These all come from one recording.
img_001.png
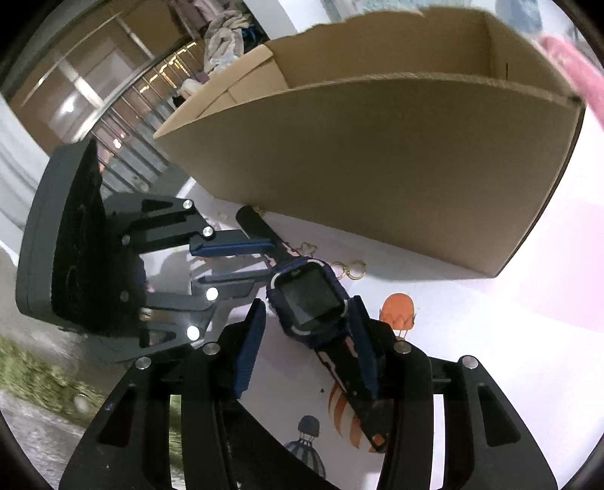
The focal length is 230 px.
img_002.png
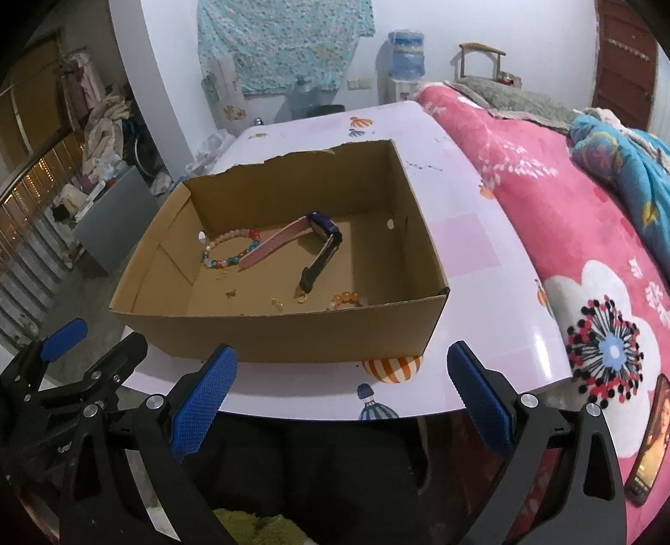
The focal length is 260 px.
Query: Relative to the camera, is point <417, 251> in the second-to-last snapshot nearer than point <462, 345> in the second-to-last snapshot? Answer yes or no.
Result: No
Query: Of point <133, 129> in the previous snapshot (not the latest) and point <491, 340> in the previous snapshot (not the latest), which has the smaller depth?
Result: Point <491, 340> in the previous snapshot (not the latest)
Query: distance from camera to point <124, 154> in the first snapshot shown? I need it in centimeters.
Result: 160.6 cm
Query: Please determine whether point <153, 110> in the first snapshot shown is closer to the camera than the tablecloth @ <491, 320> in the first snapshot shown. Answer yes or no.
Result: No
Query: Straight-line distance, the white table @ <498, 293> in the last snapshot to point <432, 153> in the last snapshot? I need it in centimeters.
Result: 31.9 cm
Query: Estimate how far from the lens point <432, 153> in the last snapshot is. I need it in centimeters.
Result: 44.3 cm
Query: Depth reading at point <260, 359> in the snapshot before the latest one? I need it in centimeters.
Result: 15.9 cm
